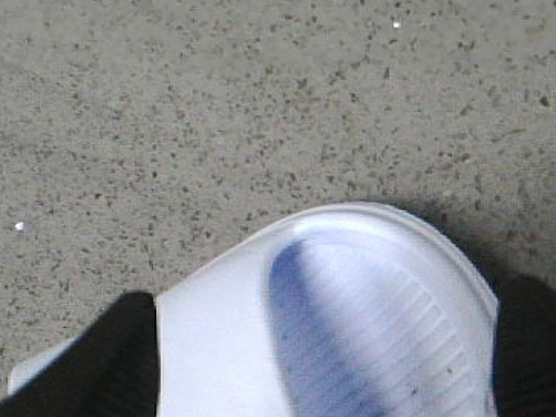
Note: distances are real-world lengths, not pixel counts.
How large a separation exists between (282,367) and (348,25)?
0.397 feet

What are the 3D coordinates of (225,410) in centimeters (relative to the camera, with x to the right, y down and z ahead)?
(-1.2, 4.7, 18.2)

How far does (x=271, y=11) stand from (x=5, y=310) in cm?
16.7

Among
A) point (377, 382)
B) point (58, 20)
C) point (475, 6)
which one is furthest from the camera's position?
point (58, 20)

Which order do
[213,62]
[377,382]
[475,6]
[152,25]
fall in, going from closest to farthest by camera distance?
[377,382] < [475,6] < [213,62] < [152,25]

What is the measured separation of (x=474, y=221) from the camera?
0.664ft

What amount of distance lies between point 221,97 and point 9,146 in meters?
0.131

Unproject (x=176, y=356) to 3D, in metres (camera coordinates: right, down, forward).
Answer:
(-0.025, 0.037, 0.195)

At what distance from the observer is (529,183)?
0.195 meters

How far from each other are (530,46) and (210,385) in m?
0.124

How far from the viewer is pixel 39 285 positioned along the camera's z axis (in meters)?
0.316

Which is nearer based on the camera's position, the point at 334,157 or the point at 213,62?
the point at 334,157

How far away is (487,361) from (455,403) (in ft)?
0.050

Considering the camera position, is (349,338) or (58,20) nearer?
(349,338)

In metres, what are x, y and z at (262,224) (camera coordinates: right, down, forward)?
(-0.005, 0.005, 0.249)

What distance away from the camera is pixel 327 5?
0.842ft

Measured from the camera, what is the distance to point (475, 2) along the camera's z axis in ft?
0.718

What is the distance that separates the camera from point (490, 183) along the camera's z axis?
202 millimetres

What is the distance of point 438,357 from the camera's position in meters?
0.177

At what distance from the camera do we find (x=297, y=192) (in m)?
0.243

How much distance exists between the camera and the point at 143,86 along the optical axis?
309 millimetres

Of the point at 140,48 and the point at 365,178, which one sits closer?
the point at 365,178

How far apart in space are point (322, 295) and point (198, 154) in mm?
95
